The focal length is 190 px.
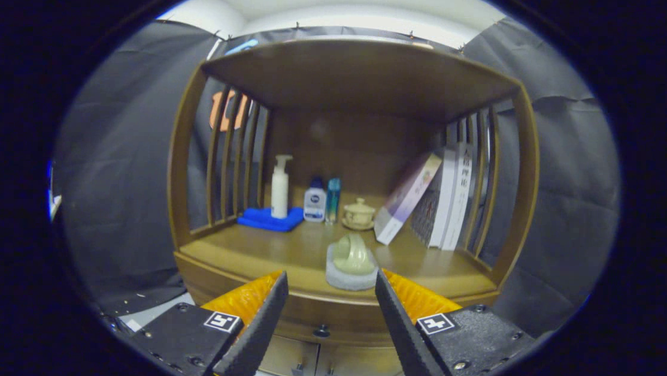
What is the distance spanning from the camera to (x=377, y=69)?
0.26 m

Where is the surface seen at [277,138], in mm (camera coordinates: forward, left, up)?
(561, 172, 177)

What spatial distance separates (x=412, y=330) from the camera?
0.06m

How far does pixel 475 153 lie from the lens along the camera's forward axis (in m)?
0.35

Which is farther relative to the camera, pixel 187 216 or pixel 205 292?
pixel 187 216

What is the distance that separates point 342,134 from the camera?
1.762 ft

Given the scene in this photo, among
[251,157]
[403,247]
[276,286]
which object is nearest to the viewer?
[276,286]

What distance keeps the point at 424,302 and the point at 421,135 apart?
1.751 feet

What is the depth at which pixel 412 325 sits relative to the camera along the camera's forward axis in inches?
2.41

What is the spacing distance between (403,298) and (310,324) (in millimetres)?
186

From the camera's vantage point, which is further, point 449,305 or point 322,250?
point 322,250

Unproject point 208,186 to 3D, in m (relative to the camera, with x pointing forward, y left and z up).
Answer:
(0.319, 0.245, 0.007)

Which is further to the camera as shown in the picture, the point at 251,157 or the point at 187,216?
the point at 251,157

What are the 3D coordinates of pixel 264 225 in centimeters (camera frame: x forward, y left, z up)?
(41.6, 15.9, -9.6)

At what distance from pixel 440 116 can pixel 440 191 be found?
0.812ft

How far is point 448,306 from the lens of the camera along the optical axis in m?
0.07

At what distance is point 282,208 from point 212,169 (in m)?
0.23

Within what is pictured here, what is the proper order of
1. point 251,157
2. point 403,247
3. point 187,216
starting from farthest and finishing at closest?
point 251,157 > point 403,247 > point 187,216

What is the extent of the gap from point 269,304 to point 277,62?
1.207 ft

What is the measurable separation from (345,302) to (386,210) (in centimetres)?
30.9

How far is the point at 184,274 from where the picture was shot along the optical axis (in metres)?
0.22

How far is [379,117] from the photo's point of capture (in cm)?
51.8

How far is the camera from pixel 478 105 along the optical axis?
0.925 feet
